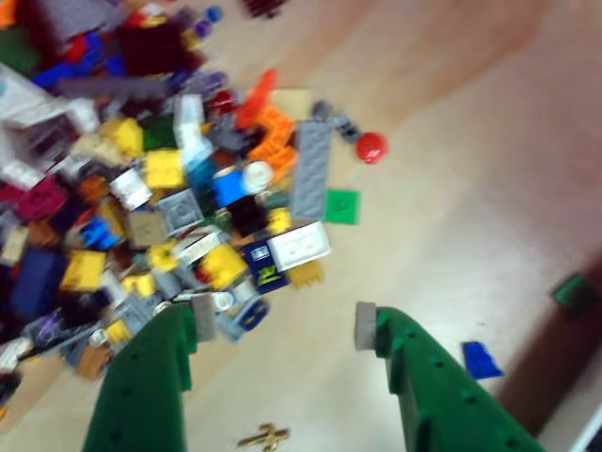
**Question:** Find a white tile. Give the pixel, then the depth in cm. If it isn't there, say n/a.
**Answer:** (298, 248), 17.7 cm

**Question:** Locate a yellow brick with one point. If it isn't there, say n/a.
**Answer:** (223, 264)

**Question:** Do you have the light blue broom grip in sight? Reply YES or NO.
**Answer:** NO

